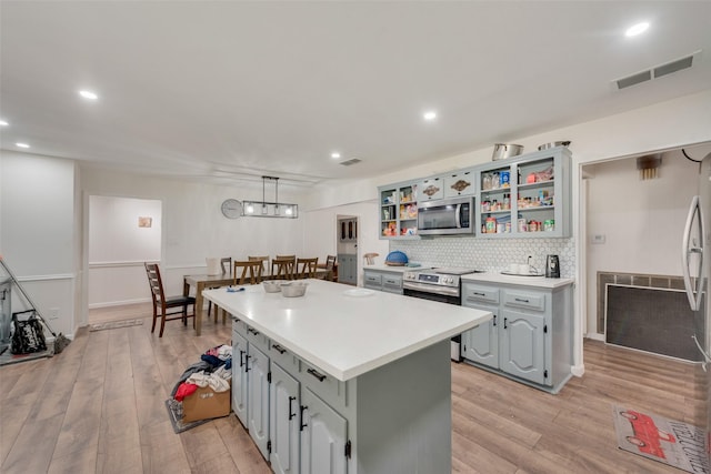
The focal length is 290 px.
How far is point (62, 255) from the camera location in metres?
3.79

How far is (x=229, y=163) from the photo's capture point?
165 inches

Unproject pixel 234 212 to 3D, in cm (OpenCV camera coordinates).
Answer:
(-256, -52, 611)

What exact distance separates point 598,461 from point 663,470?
0.33 meters

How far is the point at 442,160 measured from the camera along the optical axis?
4020mm

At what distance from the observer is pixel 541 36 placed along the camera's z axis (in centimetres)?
157

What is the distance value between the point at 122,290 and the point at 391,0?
701 centimetres

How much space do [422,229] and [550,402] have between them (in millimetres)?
2192

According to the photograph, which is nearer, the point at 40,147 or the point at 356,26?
the point at 356,26

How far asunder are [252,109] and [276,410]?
2288 mm

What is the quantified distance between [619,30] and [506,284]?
6.36 feet

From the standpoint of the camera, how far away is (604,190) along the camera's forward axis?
3631 mm

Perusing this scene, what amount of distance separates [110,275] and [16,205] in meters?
2.60

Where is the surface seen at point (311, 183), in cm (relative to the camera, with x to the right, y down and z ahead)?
(-88, -106, 573)

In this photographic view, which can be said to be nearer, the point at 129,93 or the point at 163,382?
the point at 129,93

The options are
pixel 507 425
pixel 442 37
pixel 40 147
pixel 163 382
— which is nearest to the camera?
pixel 442 37

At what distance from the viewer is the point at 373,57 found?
1.77m

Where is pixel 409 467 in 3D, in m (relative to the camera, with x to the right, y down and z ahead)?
(0.23, 1.00, 1.24)

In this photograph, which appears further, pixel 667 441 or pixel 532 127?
pixel 532 127

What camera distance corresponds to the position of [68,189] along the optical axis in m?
3.83

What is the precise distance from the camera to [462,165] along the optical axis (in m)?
3.75

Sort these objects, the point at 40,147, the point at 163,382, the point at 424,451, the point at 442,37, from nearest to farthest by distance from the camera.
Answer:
the point at 424,451 → the point at 442,37 → the point at 163,382 → the point at 40,147

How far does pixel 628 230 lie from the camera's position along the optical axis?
3.46 meters
